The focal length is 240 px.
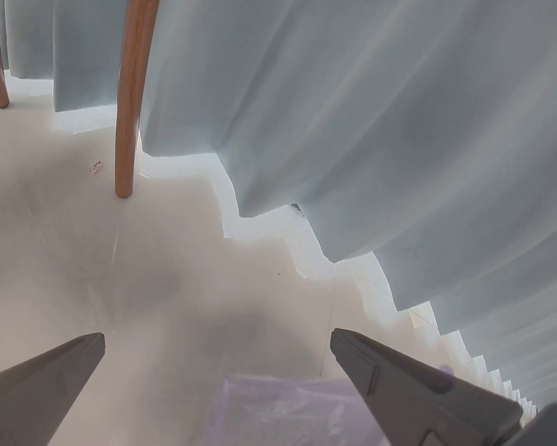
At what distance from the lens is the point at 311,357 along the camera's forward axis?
0.362 metres

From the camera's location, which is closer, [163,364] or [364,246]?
[163,364]

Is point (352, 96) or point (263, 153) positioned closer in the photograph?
point (352, 96)

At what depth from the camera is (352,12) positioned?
210 millimetres

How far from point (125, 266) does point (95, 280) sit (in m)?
0.044

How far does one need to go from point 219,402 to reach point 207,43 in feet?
1.474

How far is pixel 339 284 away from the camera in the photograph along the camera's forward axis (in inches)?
19.03

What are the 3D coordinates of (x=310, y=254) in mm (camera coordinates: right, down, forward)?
(64, 61, 482)

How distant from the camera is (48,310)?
188mm

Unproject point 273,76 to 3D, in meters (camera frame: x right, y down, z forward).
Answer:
(0.001, -0.204, 0.315)

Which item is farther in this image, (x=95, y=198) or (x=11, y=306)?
(x=95, y=198)

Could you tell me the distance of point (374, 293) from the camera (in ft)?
1.752

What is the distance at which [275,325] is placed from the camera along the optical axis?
357 mm

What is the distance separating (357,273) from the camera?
537 millimetres

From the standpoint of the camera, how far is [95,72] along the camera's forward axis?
0.274 meters

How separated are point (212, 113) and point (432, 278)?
0.490m

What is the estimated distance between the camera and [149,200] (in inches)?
13.48

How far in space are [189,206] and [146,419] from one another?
1.011ft

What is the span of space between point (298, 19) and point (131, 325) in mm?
442

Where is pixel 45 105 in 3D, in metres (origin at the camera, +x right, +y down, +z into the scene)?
(-0.435, -0.234, 0.299)

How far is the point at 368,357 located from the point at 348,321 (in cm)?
40.6

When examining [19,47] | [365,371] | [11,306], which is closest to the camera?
[365,371]

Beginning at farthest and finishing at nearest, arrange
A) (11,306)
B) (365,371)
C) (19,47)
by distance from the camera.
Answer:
(19,47) → (11,306) → (365,371)
